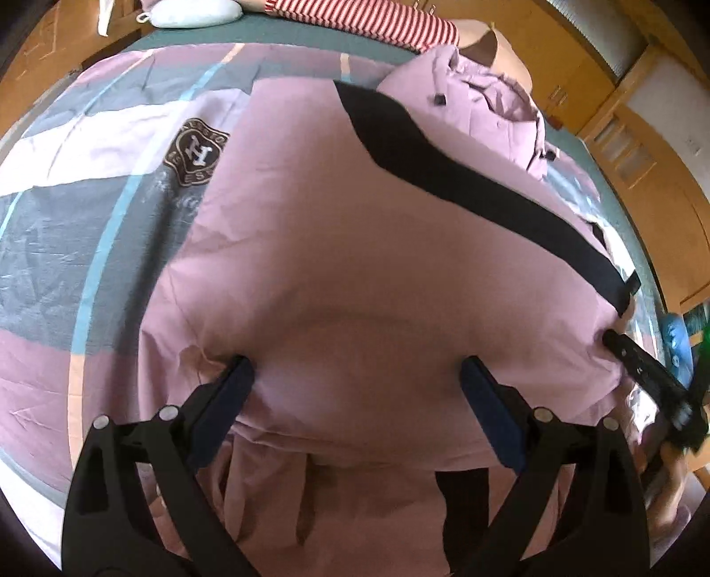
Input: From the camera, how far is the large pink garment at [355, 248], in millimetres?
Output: Roughly 107 mm.
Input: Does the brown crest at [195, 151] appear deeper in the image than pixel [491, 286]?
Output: Yes.
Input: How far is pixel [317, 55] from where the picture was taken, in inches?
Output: Roughly 14.4 in.
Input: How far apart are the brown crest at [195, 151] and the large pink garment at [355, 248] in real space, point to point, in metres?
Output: Roughly 0.186 m.
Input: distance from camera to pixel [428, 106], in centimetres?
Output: Roughly 24.2 cm.
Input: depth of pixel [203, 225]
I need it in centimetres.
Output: Roughly 11.4 cm.
